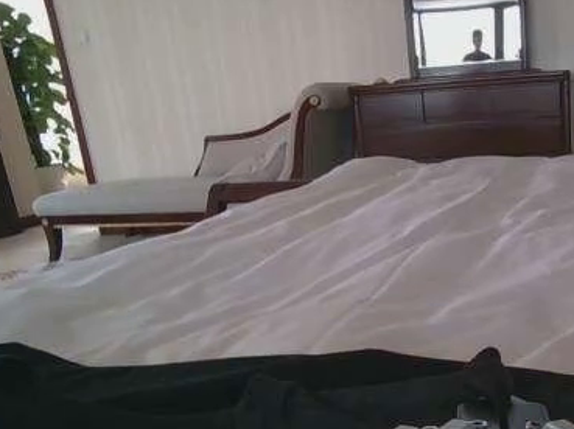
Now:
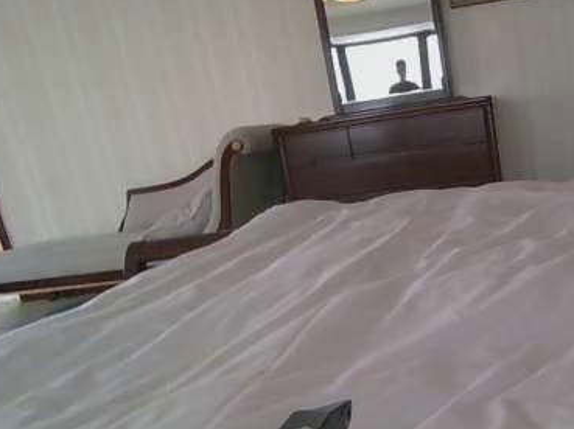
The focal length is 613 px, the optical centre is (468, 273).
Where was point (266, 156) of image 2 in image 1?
[341, 113]
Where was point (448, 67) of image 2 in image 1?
[527, 39]
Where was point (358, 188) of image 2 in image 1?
[428, 152]
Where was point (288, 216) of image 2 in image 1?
[368, 169]
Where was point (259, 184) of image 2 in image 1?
[331, 140]
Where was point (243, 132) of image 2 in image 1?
[321, 88]
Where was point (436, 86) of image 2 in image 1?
[510, 58]
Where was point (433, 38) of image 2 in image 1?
[512, 9]
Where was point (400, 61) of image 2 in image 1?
[477, 31]
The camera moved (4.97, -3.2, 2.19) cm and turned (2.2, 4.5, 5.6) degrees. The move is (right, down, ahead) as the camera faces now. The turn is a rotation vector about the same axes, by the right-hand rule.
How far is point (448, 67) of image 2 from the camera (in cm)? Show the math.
In image 1: (527, 39)
Lens distortion: small
Corrected for the turn = (527, 39) rotated by (-2.2, -4.5, -5.6) degrees = (457, 64)
Disparity in x = 457 - 448 = 9 px, too small to triangulate
Estimated depth ~ 344.1 cm
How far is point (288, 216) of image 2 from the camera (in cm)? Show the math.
In image 1: (368, 169)
Lens distortion: small
Corrected for the turn = (368, 169) rotated by (-2.2, -4.5, -5.6) degrees = (310, 204)
Disparity in x = 310 - 288 = 22 px
Pixels from centre = 310 - 468 = -158 px
Depth = (focal length * move right - pixels from centre * move ahead) / disparity = (613 * 4.97 - (-158) * 2.19) / 22 = (3046.61 - (-346.02)) / 22 = 3392.63 / 22 = 154.2 cm
